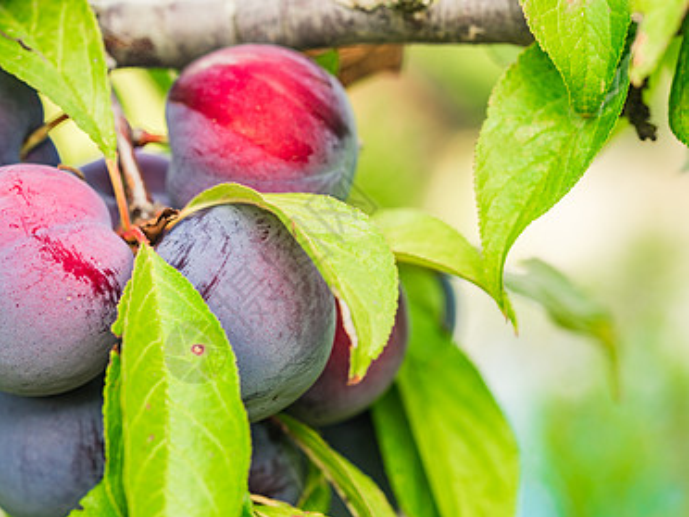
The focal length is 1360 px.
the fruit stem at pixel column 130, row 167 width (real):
4 mm.
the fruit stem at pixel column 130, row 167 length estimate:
30 mm.
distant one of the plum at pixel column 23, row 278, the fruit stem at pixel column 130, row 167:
The fruit stem.
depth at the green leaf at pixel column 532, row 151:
284 mm.
